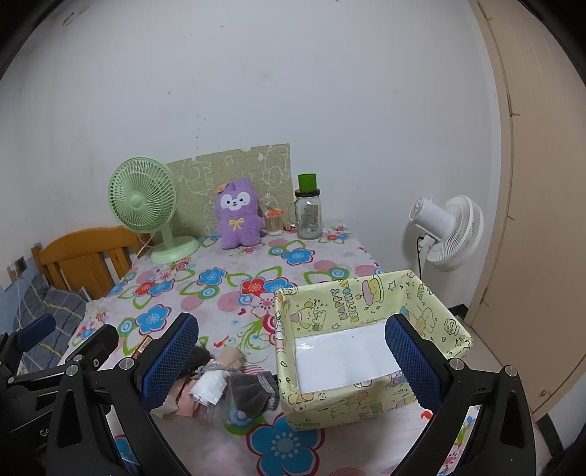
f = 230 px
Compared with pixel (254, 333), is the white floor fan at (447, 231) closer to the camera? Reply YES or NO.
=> NO
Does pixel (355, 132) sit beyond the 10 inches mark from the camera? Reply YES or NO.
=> YES
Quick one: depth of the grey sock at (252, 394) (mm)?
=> 215 millimeters
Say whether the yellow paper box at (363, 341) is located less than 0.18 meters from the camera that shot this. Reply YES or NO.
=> NO
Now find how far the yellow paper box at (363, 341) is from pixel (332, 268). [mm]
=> 228 millimeters
